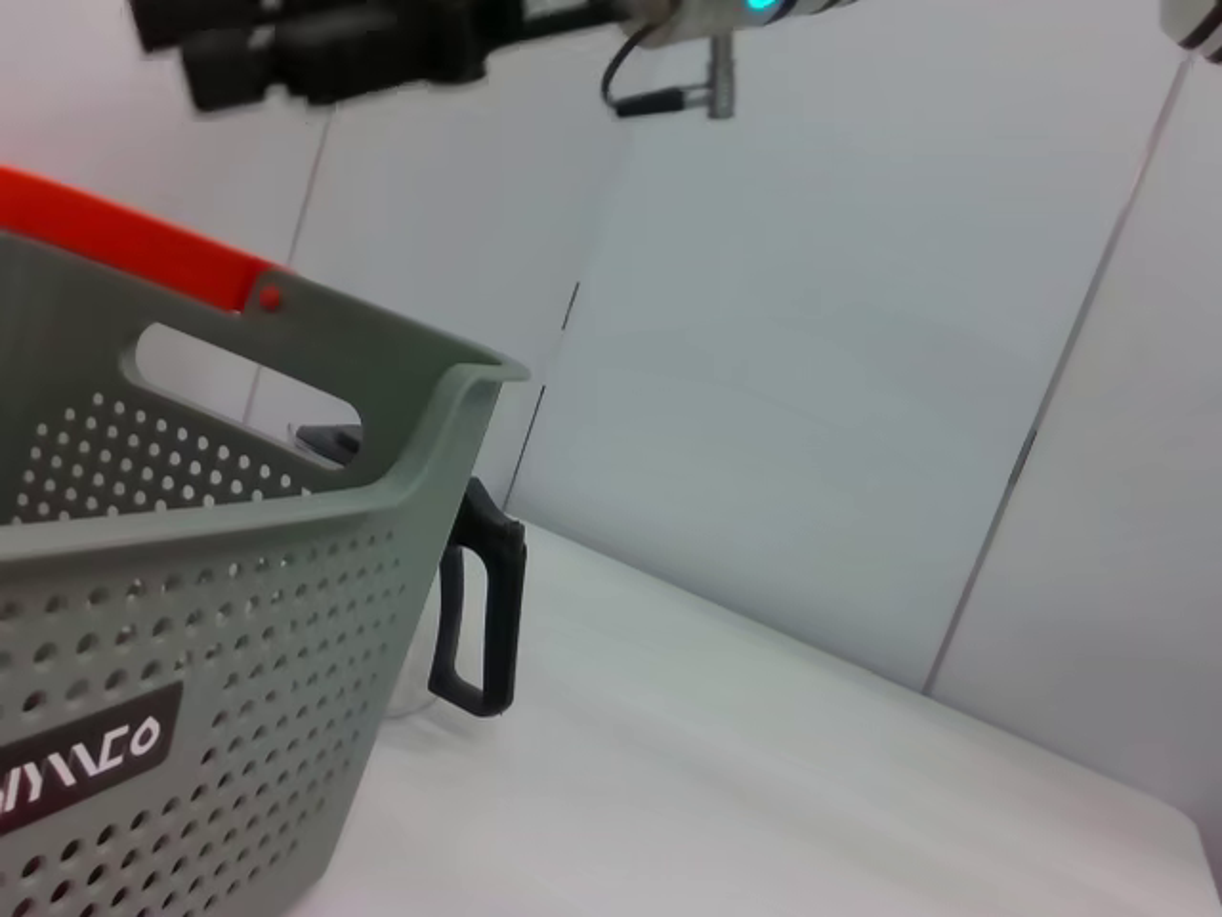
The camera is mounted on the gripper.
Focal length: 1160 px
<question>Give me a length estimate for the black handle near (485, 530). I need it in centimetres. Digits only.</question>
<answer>10</answer>
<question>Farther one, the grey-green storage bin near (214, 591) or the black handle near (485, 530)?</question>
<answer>black handle</answer>
